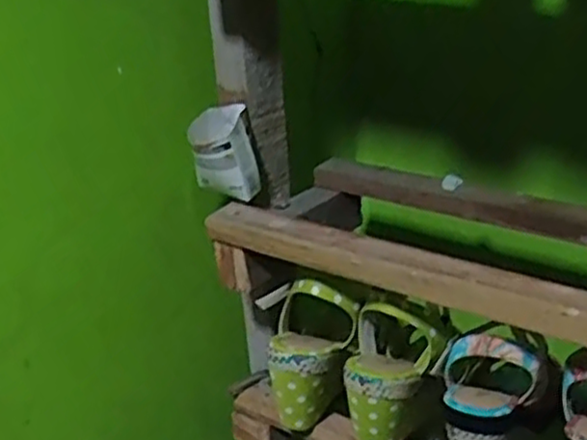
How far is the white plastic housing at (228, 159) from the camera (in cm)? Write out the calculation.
Opposite edges: (220, 105), (241, 201)
True size ≈ 9.1 cm
Size in the image = √((241 − 220)² + (201 − 105)²) = 98 px
Focal length ≈ 740 px
Depth = focal length × true size ÷ size in the image = 740 × 9.1 ÷ 98 = 68.7 cm
